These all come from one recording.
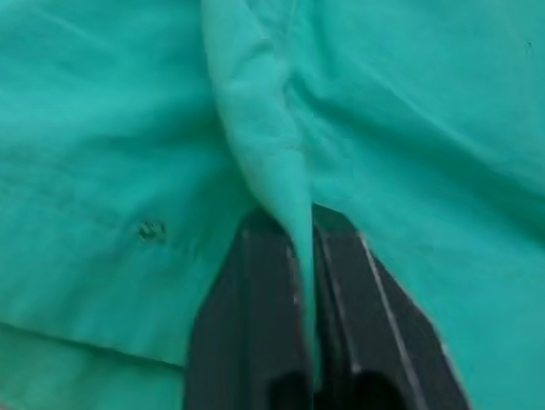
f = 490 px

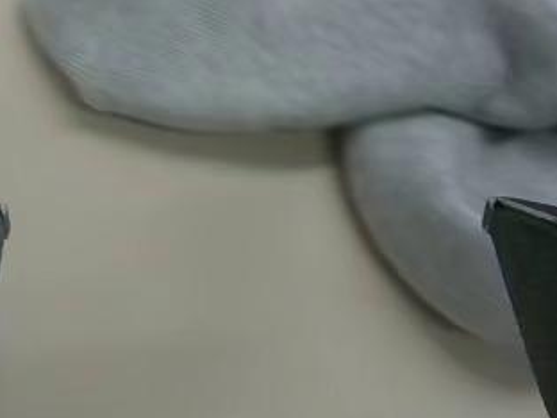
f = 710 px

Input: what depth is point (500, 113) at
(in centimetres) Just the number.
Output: 19.0
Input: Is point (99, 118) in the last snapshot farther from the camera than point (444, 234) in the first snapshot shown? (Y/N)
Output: Y.
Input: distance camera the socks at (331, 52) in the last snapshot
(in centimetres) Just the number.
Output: 17.7
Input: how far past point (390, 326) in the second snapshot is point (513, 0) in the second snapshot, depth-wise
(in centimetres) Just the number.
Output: 3.6
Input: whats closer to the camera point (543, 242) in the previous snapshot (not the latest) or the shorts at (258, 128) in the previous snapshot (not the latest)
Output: shorts at (258, 128) in the previous snapshot (not the latest)
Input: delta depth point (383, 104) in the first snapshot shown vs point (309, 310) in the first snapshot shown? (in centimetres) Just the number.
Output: 4.1
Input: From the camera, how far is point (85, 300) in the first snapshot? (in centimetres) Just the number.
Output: 8.7
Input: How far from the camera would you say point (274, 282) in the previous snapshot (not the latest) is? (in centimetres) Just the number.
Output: 6.6
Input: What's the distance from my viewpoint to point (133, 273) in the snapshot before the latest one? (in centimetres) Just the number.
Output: 9.0
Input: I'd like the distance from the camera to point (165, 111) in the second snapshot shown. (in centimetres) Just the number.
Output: 15.6
